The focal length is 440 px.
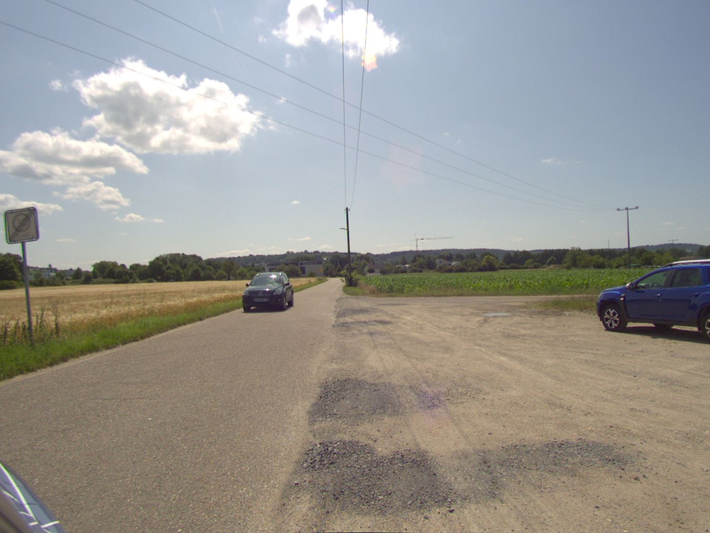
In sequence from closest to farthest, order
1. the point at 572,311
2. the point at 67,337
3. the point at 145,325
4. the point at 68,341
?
the point at 68,341, the point at 67,337, the point at 145,325, the point at 572,311

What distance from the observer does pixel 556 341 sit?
29.9ft

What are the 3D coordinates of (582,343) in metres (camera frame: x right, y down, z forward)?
(4.59, 1.50, 8.81)

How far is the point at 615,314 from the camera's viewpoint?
11122 millimetres

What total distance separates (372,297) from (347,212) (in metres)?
20.5

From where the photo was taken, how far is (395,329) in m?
12.2

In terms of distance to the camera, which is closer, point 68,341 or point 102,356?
point 102,356

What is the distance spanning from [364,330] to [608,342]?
19.6ft

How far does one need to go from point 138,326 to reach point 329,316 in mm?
6609

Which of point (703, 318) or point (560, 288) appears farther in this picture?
point (560, 288)

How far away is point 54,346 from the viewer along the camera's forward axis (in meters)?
8.32

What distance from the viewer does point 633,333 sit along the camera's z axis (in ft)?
32.7

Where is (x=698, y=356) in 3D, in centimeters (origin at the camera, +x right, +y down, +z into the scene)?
(555, 141, 702)

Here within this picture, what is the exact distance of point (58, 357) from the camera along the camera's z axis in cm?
800

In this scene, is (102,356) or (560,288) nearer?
(102,356)

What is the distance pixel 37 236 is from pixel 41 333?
190 centimetres

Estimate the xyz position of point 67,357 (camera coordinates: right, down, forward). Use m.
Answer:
(-5.19, 1.59, 8.14)

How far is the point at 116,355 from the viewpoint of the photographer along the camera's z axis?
883cm

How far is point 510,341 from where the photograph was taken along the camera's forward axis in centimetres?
952

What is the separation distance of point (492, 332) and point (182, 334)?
8101mm

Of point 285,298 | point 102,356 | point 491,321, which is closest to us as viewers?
point 102,356

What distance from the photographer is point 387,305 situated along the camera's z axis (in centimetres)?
2068

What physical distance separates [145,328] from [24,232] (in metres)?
3.92
